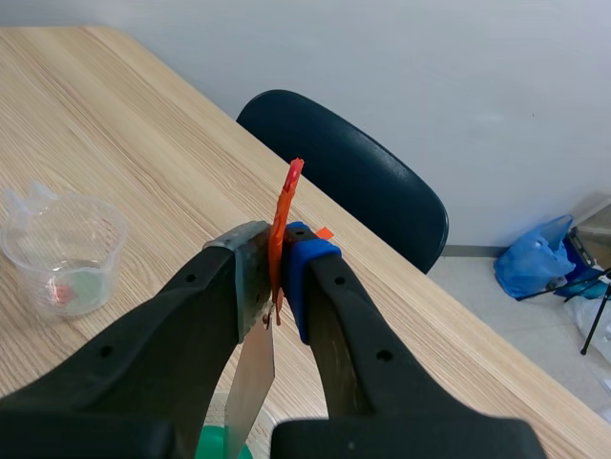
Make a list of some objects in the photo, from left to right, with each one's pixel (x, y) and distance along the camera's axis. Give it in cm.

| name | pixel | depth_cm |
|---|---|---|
| clear plastic cup | [65, 250] | 39.8 |
| clear plastic cup | [258, 442] | 32.9 |
| dark blue chair | [372, 185] | 62.6 |
| blue plastic bag | [539, 256] | 162.4 |

